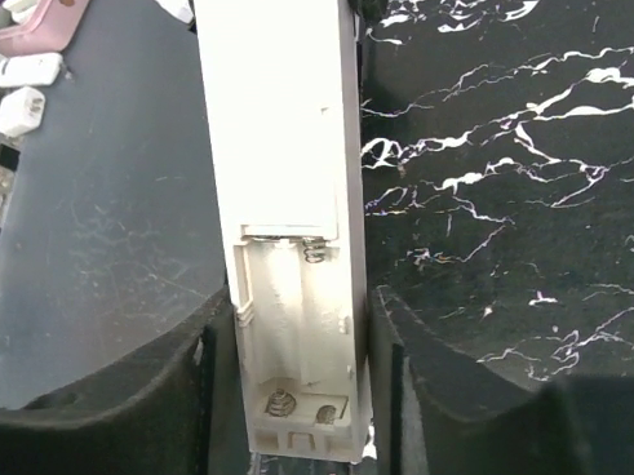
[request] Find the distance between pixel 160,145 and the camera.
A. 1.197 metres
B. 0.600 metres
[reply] B
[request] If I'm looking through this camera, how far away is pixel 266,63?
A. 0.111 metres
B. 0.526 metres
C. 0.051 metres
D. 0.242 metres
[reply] A
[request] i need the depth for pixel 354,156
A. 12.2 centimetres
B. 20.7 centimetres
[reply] A
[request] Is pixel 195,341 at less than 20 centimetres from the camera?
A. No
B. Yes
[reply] B
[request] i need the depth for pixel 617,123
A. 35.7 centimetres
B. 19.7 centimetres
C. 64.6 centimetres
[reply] A
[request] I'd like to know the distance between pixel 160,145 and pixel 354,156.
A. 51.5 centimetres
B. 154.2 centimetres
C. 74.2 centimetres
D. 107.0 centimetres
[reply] A
